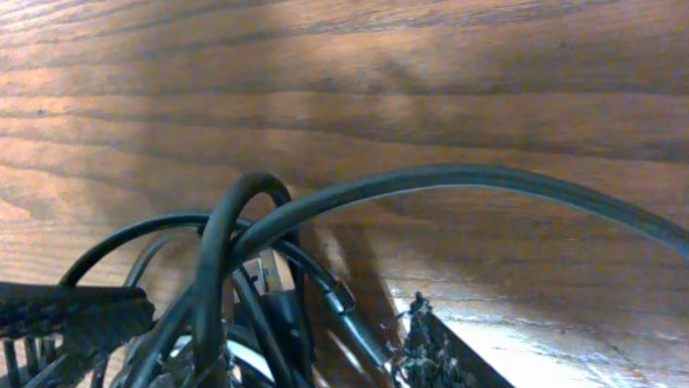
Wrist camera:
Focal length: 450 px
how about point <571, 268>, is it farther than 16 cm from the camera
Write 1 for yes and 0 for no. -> 0
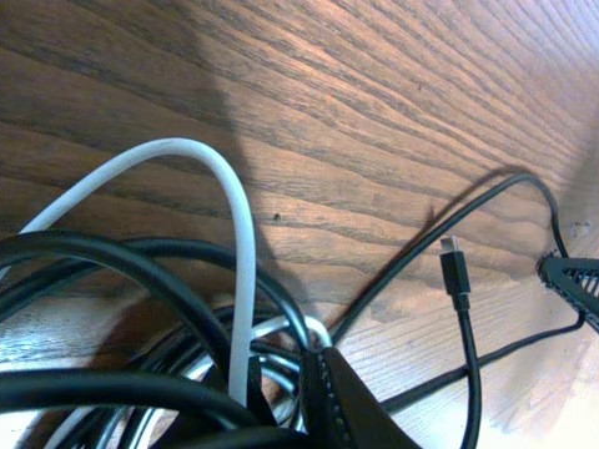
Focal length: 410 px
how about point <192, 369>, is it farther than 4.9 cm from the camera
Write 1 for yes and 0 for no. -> 1
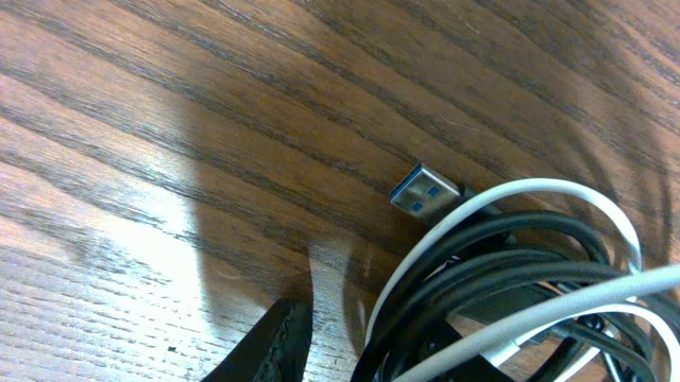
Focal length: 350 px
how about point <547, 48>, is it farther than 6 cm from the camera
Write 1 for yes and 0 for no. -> 1
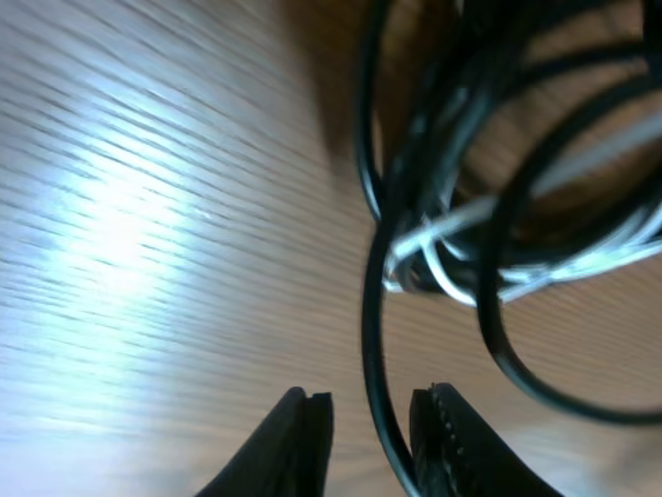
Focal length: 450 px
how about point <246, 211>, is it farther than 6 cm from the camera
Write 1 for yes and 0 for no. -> 1
